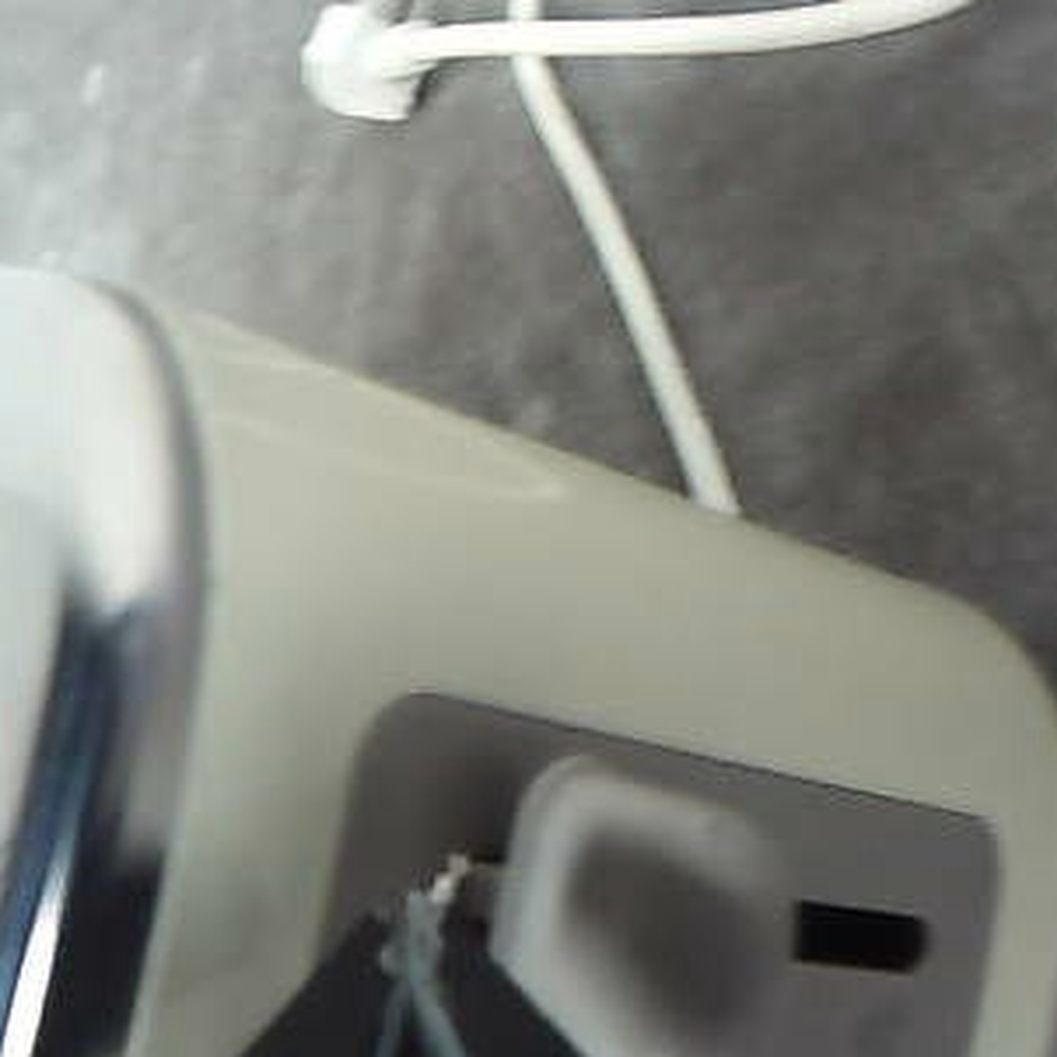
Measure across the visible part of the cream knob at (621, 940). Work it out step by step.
Real size ≈ 2.7 cm
Edge pixels: (495, 898), (777, 992)
Size in pixels = √((777 − 495)² + (992 − 898)²) = 297 px
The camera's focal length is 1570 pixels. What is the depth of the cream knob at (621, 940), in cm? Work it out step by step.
Depth = focal length × real size / size in pixels = 1570 × 2.7 / 297 = 14.3 cm
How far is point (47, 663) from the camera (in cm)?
13.9
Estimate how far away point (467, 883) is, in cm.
15.0
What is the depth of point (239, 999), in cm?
13.9
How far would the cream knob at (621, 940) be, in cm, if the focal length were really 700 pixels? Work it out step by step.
Depth = focal length × real size / size in pixels = 700 × 2.7 / 297 = 6.4 cm
